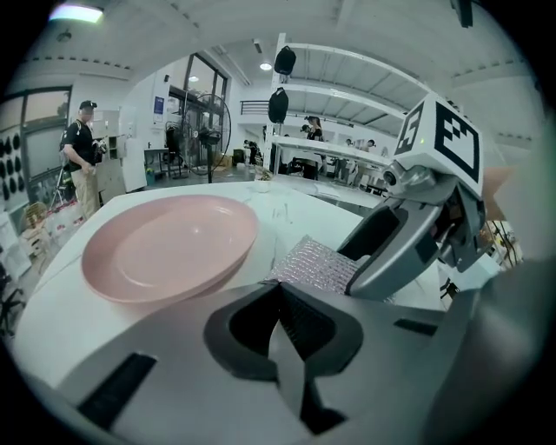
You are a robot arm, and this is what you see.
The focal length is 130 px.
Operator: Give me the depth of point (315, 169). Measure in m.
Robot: Approx. 2.249 meters
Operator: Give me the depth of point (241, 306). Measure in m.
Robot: Approx. 0.061 meters
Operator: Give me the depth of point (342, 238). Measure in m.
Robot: Approx. 0.227 meters
